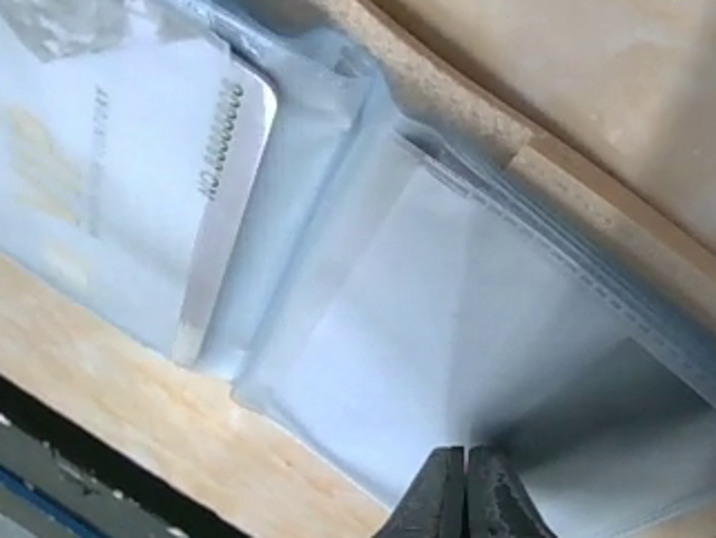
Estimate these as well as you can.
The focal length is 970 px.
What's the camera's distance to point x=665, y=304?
Depth: 107 mm.
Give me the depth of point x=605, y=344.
Approximately 114 mm.
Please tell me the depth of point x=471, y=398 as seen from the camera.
The depth is 137 mm.
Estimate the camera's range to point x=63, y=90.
The camera is 137 mm from point x=63, y=90.
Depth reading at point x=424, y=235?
About 119 mm.
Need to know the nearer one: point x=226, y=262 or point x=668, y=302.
Point x=668, y=302.
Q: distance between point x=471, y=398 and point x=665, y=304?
~38 mm
